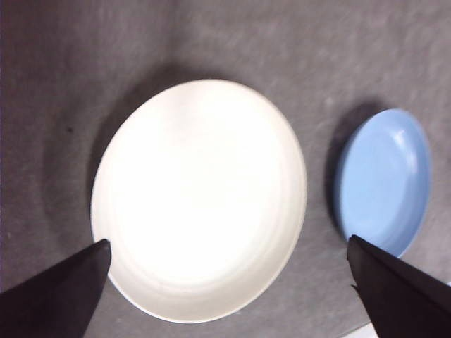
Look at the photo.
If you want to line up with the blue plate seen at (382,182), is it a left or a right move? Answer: Right.
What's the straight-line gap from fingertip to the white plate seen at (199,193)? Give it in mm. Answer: 166 mm.
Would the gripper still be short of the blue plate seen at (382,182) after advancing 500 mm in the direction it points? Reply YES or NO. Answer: NO.
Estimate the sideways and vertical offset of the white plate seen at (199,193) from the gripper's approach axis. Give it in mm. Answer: Left: 29 mm, down: 50 mm.
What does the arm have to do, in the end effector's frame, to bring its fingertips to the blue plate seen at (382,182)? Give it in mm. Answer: Right: 203 mm, down: 97 mm, forward: 292 mm.
